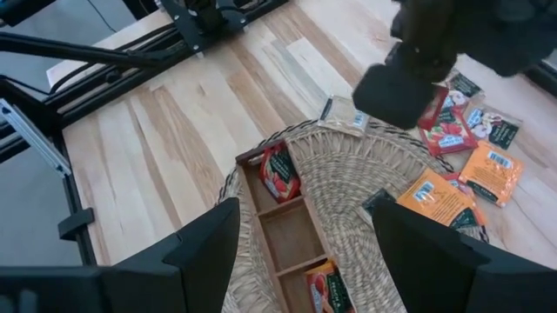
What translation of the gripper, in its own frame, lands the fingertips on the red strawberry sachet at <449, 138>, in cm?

Move 23.8 cm to the right, 6.2 cm down and 30.1 cm forward.

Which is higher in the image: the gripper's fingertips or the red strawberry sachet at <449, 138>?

In the image, the red strawberry sachet at <449, 138> appears higher than the gripper's fingertips.

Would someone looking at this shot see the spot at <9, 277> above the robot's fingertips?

No.

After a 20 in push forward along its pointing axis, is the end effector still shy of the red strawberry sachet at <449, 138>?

No.

